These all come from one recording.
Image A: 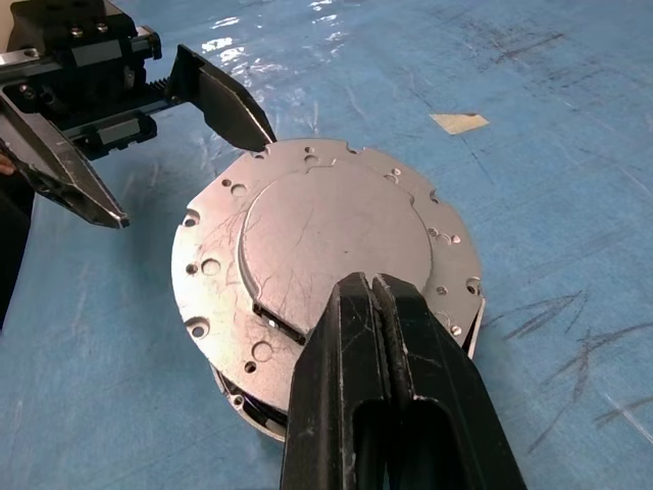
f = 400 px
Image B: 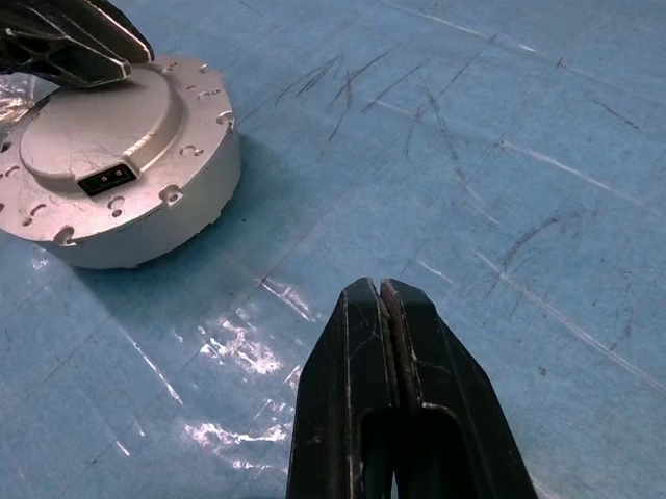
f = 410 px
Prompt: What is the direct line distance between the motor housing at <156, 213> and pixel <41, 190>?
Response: 5 centimeters.

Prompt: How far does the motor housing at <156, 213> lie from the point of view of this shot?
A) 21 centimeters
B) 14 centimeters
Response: B) 14 centimeters

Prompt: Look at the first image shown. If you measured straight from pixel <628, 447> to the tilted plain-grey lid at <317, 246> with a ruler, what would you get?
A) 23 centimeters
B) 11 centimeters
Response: B) 11 centimeters

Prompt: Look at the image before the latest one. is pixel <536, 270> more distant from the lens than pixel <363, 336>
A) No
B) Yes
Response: B) Yes

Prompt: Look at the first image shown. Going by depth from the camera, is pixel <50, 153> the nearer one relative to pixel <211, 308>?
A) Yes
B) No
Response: B) No

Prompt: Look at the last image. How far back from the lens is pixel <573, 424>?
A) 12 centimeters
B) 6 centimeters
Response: A) 12 centimeters

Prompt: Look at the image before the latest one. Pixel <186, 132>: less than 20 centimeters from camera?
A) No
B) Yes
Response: A) No

